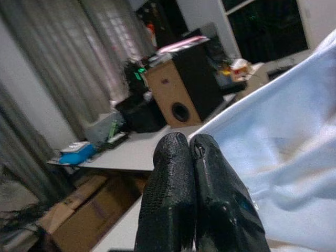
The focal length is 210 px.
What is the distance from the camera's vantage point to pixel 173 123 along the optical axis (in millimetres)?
1067

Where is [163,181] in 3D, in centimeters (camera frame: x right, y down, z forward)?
(-0.2, 1.7, 6.4)

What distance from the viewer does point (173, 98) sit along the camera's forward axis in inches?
39.00

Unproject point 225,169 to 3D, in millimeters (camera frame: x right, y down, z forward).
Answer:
(19, 14, 69)

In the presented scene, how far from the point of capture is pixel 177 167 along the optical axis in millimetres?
68

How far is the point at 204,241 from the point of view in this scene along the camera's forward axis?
6.3cm

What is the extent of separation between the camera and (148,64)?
102.5 centimetres

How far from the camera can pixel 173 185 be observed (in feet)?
0.204

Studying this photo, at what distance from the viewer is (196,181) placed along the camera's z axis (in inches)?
2.63

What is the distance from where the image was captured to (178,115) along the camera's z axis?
1.026 metres

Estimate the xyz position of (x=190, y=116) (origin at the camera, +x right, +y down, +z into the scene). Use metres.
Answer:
(0.103, -0.048, 0.992)

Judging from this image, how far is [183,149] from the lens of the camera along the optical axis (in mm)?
79
